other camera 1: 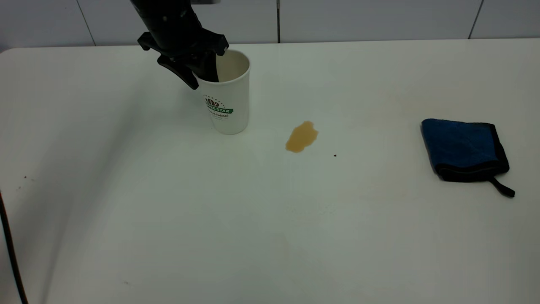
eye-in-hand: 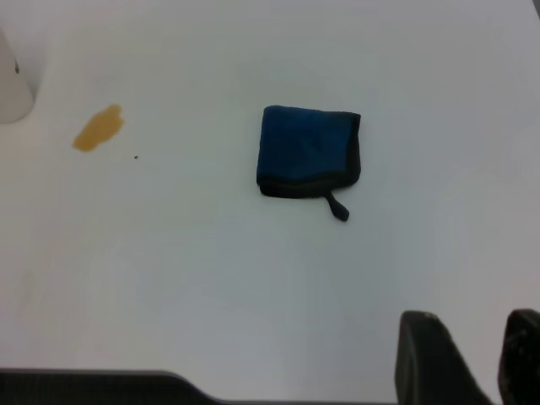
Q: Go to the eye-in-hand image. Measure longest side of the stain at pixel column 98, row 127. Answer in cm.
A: 7.3
